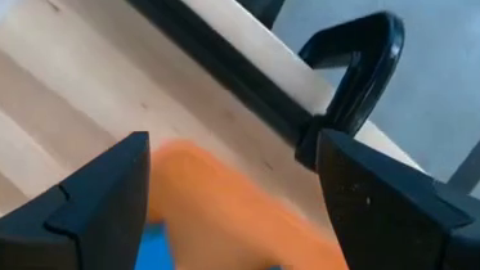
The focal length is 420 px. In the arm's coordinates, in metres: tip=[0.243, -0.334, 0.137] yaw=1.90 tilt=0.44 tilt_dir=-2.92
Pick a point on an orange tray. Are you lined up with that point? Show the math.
Orange tray: pixel (237, 235)
Where the gripper would land: (204, 125)
Gap right in the picture ≈ 0.020 m
Gap up in the picture ≈ -0.067 m
Picture right, in the arm's axes = (cos(yaw), sin(yaw)) = (cos(1.90), sin(1.90)) = (-0.323, 0.946)
Picture up, in the arm's axes = (-sin(yaw), cos(yaw)) = (-0.946, -0.323)
Move = gap right · picture right + gap up · picture up = 0.020 · (-0.323, 0.946) + (-0.067) · (-0.946, -0.323) = (0.057, 0.041) m
Target = tip + move = (0.243, -0.334) + (0.057, 0.041) = (0.300, -0.293) m
Distance to move = √(0.057² + 0.041²) = 0.070 m
Lined up (within 0.02 m)? 0.070 ≥ 0.02, so no
